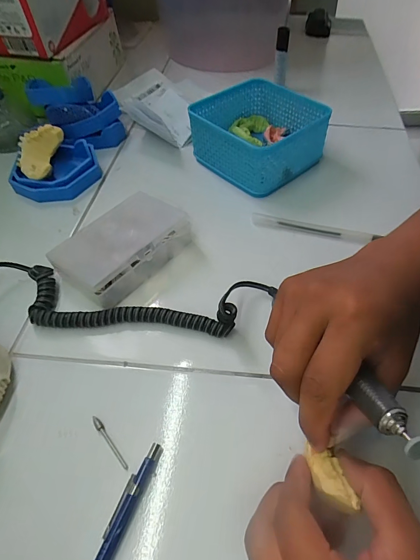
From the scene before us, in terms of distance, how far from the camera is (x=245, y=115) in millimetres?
484

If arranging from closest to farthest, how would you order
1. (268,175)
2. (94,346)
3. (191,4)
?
(94,346) < (268,175) < (191,4)

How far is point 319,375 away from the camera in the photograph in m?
0.174

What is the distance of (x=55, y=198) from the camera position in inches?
16.38

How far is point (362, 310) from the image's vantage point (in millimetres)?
170

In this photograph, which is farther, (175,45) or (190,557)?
(175,45)

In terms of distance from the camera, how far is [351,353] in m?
0.169

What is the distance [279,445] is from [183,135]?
0.406 m

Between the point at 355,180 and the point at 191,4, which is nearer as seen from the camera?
the point at 355,180

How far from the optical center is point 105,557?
0.661ft

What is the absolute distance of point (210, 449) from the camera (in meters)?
0.237

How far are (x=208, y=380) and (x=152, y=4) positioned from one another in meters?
0.879

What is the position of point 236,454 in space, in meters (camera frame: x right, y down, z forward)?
(0.019, 0.122, 0.233)

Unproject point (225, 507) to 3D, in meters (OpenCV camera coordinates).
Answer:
(0.010, 0.145, 0.212)

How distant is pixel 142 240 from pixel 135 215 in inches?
1.41

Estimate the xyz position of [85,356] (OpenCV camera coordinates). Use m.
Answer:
(-0.102, 0.065, 0.297)

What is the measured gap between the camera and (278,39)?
0.517m

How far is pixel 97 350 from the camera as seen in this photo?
301mm

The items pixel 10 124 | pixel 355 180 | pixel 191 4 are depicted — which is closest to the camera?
pixel 355 180

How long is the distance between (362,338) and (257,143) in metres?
0.340

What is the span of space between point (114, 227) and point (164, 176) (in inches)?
5.30

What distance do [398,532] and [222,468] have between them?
0.113m
